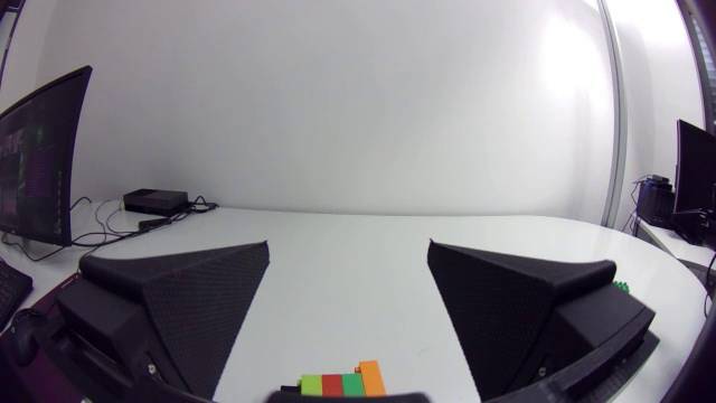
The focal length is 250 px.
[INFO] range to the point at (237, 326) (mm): 80
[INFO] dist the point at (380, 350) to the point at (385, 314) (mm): 77
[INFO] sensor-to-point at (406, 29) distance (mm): 674
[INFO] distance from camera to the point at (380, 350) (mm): 260
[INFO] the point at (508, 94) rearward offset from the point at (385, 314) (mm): 387
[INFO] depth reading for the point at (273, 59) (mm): 689
